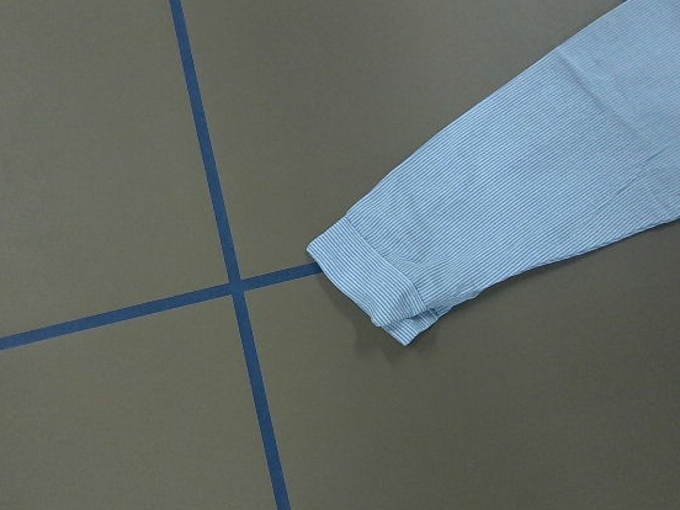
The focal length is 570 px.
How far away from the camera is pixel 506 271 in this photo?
0.468 m

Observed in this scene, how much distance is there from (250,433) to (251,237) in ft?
0.517

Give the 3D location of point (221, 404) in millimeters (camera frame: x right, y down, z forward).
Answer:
(-94, 118, 449)

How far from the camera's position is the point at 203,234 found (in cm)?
47.8

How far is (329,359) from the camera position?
45.8 cm

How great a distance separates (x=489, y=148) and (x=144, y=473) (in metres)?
0.386

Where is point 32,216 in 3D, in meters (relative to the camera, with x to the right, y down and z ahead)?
(-0.260, -0.033, 0.481)

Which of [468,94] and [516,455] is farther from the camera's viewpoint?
[468,94]

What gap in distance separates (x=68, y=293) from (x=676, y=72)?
1.826 ft

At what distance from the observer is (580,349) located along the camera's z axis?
460mm

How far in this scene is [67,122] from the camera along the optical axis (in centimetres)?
49.9

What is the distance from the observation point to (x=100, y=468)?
1.438 ft

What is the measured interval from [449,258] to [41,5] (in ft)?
1.424

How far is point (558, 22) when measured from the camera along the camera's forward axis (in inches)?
20.52

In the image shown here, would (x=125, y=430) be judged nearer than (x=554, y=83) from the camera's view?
Yes

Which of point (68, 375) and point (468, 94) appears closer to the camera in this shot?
point (68, 375)

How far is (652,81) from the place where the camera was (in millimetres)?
508

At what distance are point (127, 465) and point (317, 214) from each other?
24.8 cm

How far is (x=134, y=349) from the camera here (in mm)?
458

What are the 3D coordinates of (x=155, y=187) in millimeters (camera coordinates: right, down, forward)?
(-157, -57, 487)

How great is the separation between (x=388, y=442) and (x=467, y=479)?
0.216 feet
